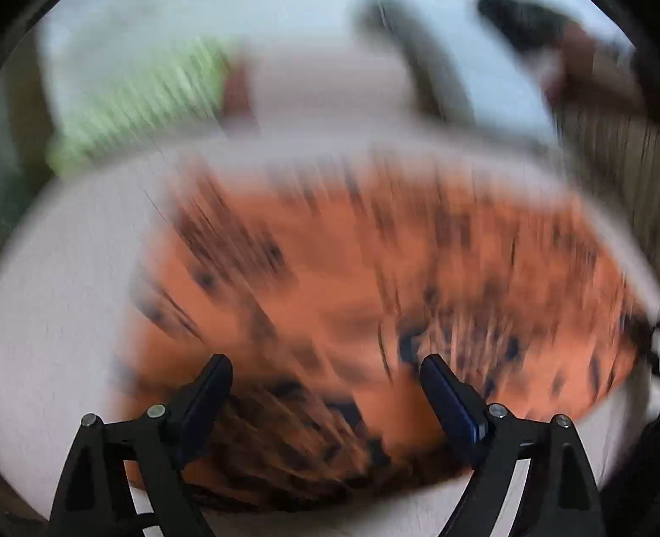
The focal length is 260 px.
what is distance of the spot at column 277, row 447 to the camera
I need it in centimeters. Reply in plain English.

The camera is separated from the spot at column 277, row 447 by 8.8cm.

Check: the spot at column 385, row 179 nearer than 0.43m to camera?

Yes

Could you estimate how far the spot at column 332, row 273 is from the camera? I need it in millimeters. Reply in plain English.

Looking through the camera, the spot at column 332, row 273 is about 156mm away.

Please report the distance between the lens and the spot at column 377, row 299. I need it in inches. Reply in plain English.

In camera coordinates, the spot at column 377, row 299 has a depth of 5.6in.

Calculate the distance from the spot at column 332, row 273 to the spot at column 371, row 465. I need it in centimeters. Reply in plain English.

distance from the spot at column 332, row 273 to the spot at column 371, row 465 is roughly 10.6cm

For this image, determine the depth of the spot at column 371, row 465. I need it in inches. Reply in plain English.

The camera is separated from the spot at column 371, row 465 by 3.3in.

